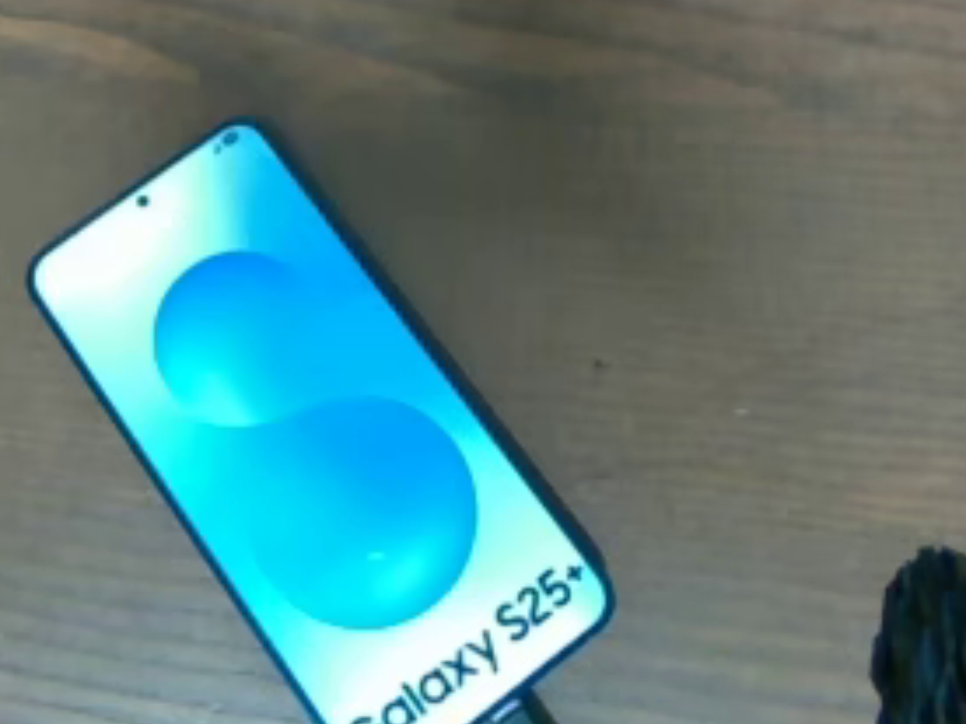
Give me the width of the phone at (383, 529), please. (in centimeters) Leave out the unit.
7.4
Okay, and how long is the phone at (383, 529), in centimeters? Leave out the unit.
15.4
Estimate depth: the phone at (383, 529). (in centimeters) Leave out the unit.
26.9
